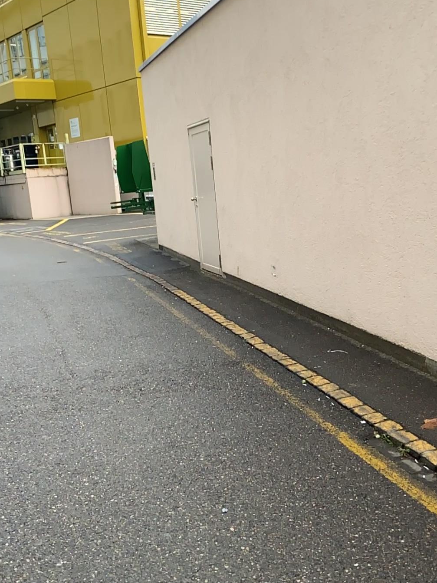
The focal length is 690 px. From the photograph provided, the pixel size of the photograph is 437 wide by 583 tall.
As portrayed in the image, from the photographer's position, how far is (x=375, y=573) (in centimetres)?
272

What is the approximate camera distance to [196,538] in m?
3.05

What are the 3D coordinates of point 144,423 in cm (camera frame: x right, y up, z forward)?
(-47, -85, 441)

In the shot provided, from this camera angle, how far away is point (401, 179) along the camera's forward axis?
15.9 ft

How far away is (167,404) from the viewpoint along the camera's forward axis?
4727 millimetres

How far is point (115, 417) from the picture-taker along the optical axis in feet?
14.9

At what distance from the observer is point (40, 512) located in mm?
3354

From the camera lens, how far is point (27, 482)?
3.68m

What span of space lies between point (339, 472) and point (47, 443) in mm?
1775

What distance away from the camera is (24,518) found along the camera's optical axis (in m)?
3.30

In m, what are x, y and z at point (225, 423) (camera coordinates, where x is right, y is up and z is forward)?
(0.05, -0.83, 4.35)

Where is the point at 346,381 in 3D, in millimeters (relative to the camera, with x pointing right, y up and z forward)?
(919, -648, 4958)

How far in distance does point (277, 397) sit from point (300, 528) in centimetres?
167

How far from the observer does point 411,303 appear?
16.3 feet
